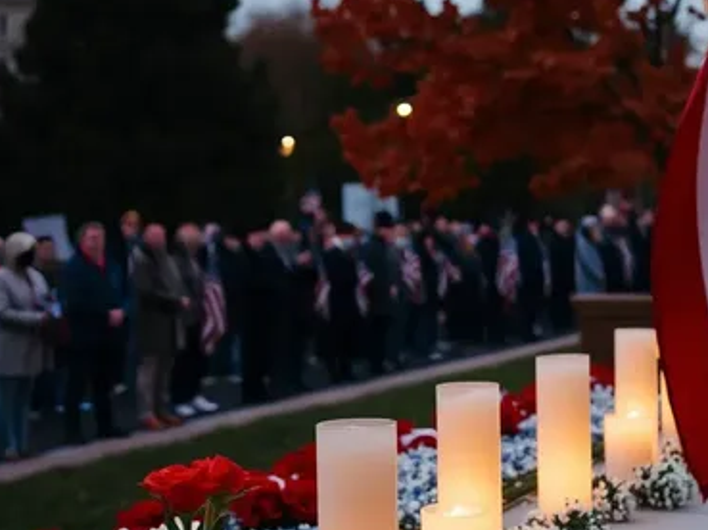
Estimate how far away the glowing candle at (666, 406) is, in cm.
717.2
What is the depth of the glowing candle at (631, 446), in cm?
617.6
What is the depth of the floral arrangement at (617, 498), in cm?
546.5
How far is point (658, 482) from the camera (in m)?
5.688
